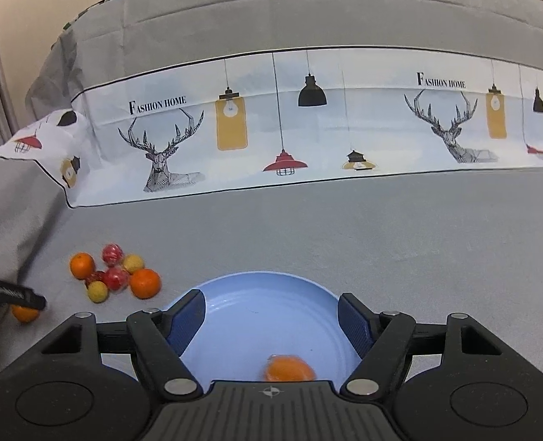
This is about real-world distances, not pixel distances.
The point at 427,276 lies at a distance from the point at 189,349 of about 0.261m.
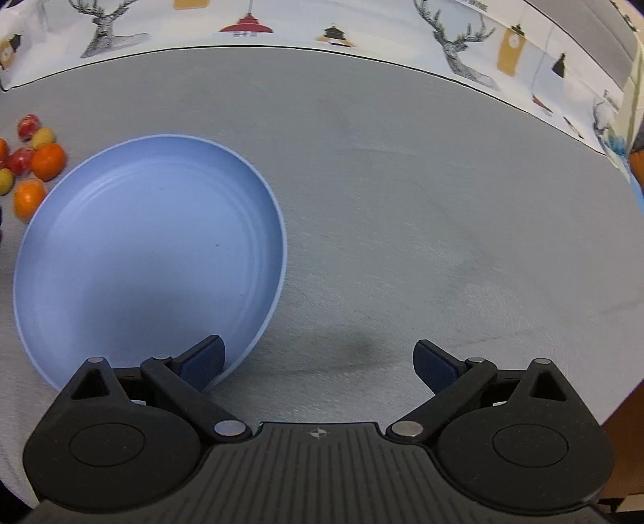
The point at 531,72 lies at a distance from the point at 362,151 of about 0.576m.
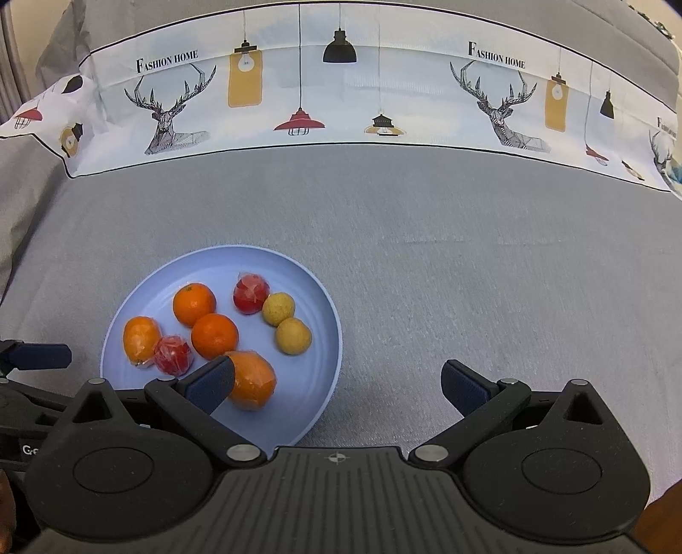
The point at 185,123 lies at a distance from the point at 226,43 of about 0.164m.
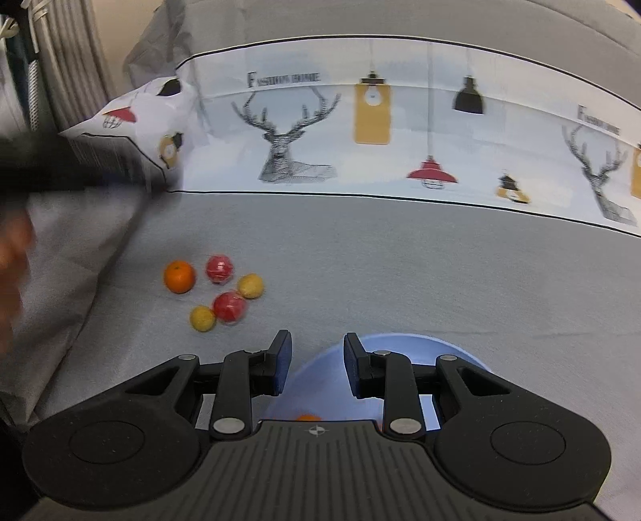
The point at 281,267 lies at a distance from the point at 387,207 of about 0.165m.
